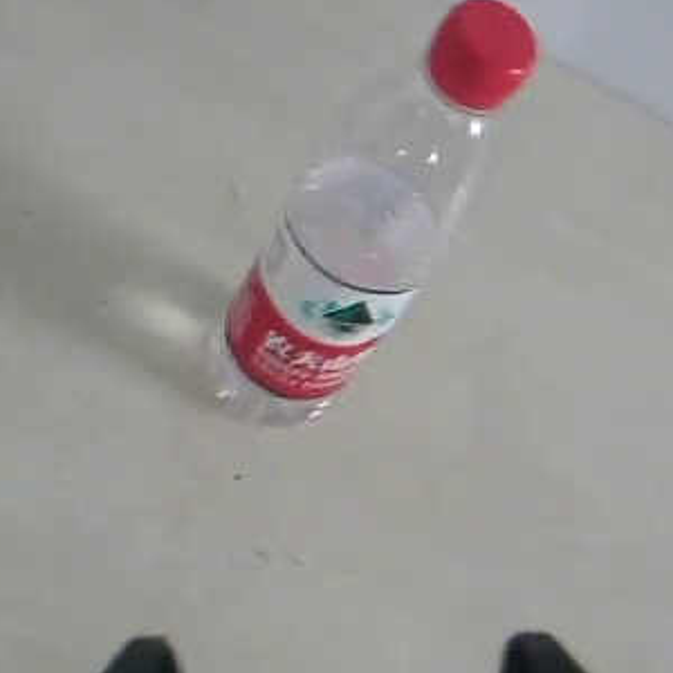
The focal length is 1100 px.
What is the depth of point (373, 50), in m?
0.662
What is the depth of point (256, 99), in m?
0.610
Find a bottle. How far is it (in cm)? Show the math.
Location: (371, 216)
Endpoints: (309, 171), (445, 253)
Span in the image = √((445 - 309)² + (253 - 171)²) = 159 px
Physical span ≈ 6.0 cm
Depth = focal length × physical span / span in the image = 1100 × 6.0 / 159 = 41.5 cm
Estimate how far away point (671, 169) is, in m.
0.714
